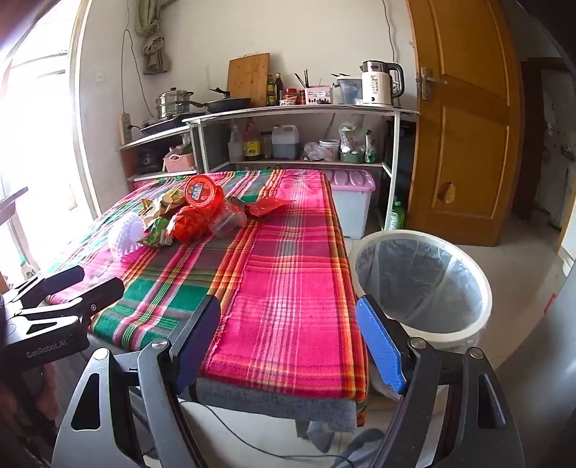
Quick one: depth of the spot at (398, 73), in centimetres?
66.3 cm

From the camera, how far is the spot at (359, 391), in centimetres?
12.1 cm

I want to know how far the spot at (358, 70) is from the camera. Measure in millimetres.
1028 mm

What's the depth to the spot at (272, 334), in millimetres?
167 mm

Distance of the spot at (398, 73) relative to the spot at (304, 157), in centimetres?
75.1 cm

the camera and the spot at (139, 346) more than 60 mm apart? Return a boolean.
true

